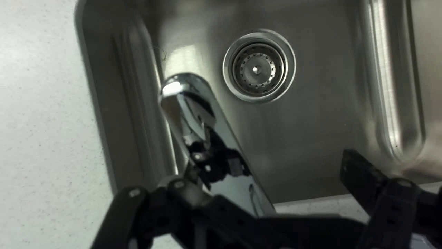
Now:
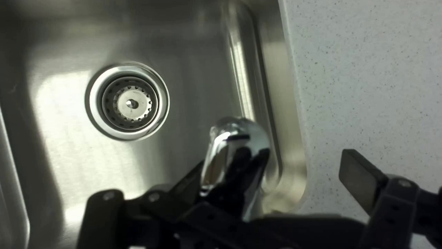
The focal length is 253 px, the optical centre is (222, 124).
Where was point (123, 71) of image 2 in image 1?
[252, 37]
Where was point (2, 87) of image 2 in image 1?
[155, 55]
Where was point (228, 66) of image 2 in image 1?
[363, 27]
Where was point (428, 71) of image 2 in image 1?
out of view
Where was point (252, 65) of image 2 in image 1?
[396, 23]
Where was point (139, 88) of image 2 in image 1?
[265, 55]
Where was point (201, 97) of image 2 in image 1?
[329, 61]
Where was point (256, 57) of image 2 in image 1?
[403, 14]
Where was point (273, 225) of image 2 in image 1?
on the gripper
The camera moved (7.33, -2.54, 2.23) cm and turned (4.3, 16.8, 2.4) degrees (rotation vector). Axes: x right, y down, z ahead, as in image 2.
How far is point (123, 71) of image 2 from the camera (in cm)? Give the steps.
In image 1: (252, 37)
Lens distortion: small
Corrected for the turn = (252, 37) rotated by (-4.3, -16.8, -2.4) degrees = (174, 57)
Disparity in x = 174 - 123 = 51 px
Pixels from centre = 174 - 222 = -48 px
Depth = (focal length * move right - pixels from centre * move ahead) / disparity = (253 * 7.33 - (-48) * 2.23) / 51 = (1854.49 - (-107.04)) / 51 = 1961.53 / 51 = 38.5 cm
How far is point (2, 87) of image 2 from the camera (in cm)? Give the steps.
In image 1: (155, 55)
Lens distortion: small
Corrected for the turn = (155, 55) rotated by (-4.3, -16.8, -2.4) degrees = (65, 72)
Disparity in x = 65 - 2 = 63 px
Pixels from centre = 65 - 222 = -157 px
Depth = (focal length * move right - pixels from centre * move ahead) / disparity = (253 * 7.33 - (-157) * 2.23) / 63 = (1854.49 - (-350.11)) / 63 = 2204.6 / 63 = 35.0 cm
